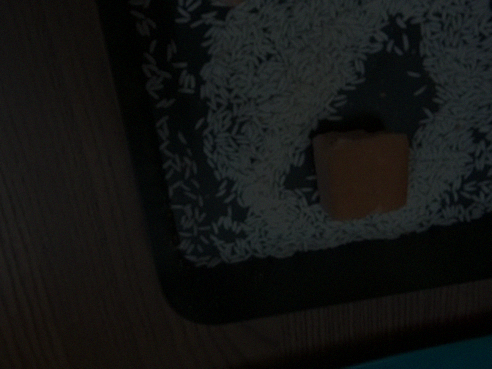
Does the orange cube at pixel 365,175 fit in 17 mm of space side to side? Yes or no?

no

